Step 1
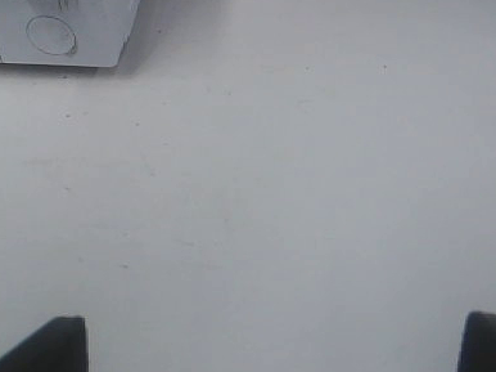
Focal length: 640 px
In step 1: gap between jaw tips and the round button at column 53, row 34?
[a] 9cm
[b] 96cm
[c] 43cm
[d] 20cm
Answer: c
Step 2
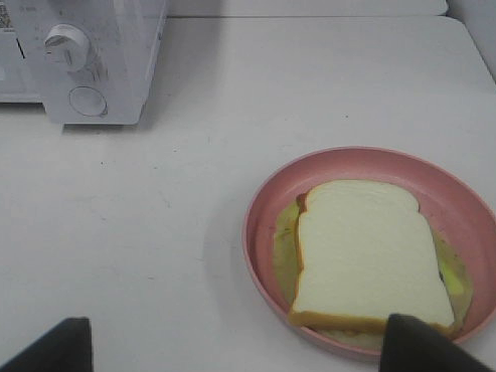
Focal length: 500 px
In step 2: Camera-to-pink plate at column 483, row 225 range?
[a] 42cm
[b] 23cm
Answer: a
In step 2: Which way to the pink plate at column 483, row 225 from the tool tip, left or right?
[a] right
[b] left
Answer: a
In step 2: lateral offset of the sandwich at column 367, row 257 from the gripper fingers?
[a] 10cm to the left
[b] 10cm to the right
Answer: b
